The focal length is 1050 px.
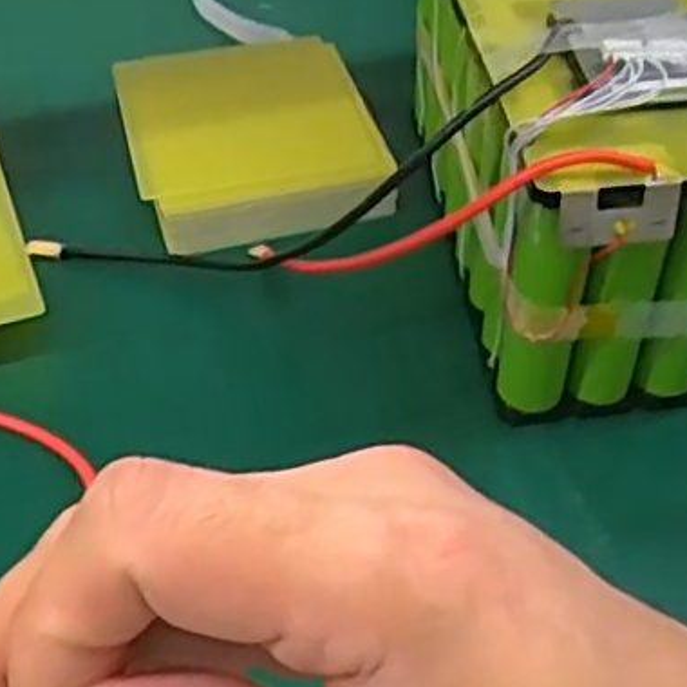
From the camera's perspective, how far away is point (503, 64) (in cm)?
46.0

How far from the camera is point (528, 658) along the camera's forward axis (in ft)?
0.486

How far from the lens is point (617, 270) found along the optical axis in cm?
44.6

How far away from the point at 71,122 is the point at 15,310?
0.186 m

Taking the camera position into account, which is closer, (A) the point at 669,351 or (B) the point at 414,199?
(A) the point at 669,351

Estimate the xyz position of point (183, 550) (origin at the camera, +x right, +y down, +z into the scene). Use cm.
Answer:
(-2.1, 2.8, 14.2)

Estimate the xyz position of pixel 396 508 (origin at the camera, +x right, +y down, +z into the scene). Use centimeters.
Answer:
(0.8, 2.4, 15.2)

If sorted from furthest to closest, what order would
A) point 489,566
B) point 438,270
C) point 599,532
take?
point 438,270 → point 599,532 → point 489,566

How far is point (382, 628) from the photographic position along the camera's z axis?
0.471 feet

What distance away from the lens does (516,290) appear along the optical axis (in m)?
0.456

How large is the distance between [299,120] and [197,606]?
0.516m

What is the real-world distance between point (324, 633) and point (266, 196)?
0.484m

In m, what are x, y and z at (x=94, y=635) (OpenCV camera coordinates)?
(-0.035, 0.041, 0.148)

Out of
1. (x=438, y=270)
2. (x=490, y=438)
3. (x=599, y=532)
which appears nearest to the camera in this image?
(x=599, y=532)

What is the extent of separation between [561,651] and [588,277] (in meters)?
0.320

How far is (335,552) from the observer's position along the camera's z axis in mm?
145

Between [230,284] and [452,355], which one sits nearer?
[452,355]

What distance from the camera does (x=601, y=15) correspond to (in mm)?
465

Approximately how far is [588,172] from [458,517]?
10.99 inches

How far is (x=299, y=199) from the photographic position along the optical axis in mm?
606

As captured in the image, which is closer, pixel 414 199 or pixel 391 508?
pixel 391 508

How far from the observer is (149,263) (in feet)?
1.973

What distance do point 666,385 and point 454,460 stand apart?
0.110 meters
